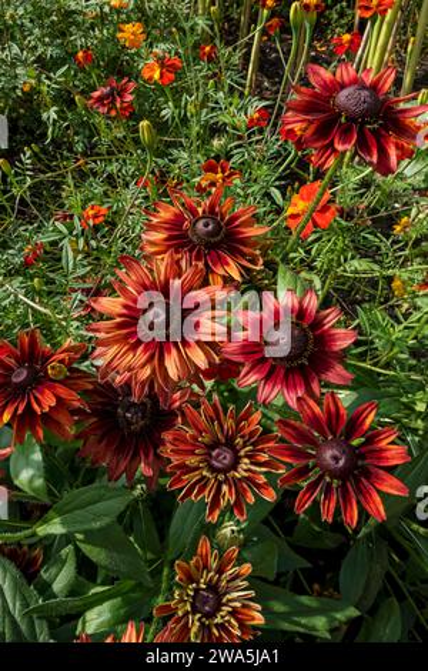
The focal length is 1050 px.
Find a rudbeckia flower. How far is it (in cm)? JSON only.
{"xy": [156, 350], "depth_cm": 53.8}
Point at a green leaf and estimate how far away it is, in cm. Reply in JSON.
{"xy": [82, 601], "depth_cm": 60.3}
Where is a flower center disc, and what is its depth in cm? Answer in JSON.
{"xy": [358, 102], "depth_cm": 59.7}
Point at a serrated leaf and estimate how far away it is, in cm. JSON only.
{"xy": [84, 510], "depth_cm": 60.1}
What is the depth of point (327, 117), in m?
0.61
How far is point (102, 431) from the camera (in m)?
0.61
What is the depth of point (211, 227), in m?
0.61
